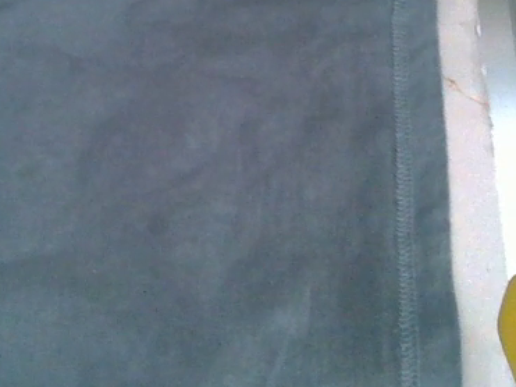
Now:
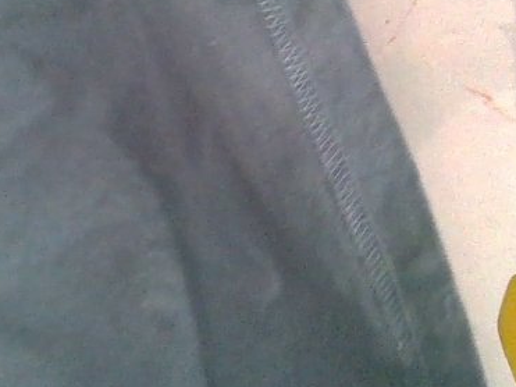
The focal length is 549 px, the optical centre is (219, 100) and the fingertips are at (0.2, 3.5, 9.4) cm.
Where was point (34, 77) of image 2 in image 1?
[73, 76]
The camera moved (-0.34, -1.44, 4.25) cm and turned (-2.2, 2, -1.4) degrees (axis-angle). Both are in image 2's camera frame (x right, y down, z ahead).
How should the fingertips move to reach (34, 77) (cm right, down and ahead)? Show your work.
In image 1: (73, 76)
Lens distortion: small
Without the rotation = (73, 76) rotated by (2.2, -2, 1.4) degrees = (53, 51)
Shift in y = 51 - 77 = -26 px
Pixels from centre = 51 - 100 = -49 px
Depth = (focal length * move down - pixels from centre * move ahead) / shift = (549 * (-1.44) - (-49) * 4.25) / (-26) = (-790.56 - (-208.25)) / (-26) = -582.31 / (-26) = 22.4 cm
Right of the camera = (x - centre x) * depth / focal length = (34 - 219) * 22.4 / 549 = -7.5 cm
Down from the camera = (y - centre y) * depth / focal length = (77 - 100) * 22.4 / 549 = -0.9 cm
From the fingertips = (right, down, depth) - fingertips = (-7.5, -0.9, 22.4) - (0.2, 3.5, 9.4) = (-7.7, -4.4, 13.0) cm
Is that point where the fingertips would close? no
